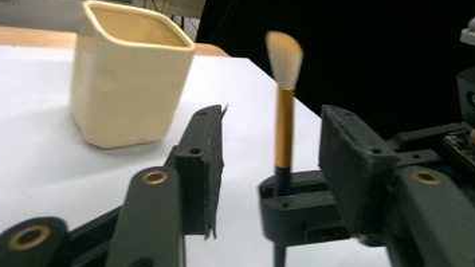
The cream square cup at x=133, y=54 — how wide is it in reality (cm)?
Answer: 9.3 cm
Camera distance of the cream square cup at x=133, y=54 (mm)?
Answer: 211 mm
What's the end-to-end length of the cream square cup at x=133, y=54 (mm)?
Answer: 131 mm
